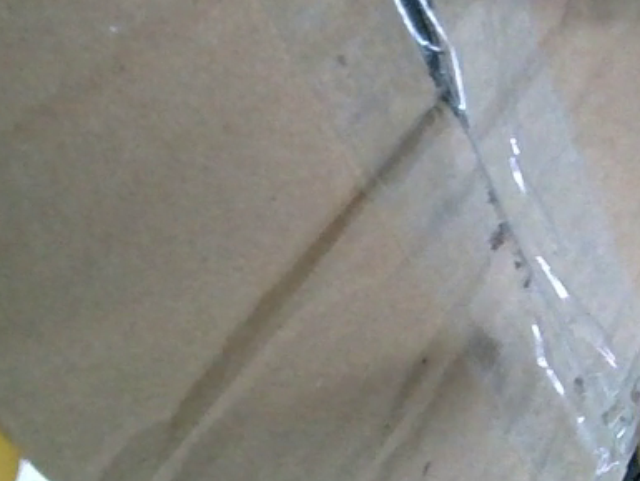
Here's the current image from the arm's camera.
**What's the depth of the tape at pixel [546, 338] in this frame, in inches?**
4.3

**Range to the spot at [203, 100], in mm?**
63

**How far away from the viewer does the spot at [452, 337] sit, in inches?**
3.6

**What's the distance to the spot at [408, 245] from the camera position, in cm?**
8.5

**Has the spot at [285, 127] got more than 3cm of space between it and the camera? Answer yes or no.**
Yes.

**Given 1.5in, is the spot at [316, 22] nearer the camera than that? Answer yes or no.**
No.

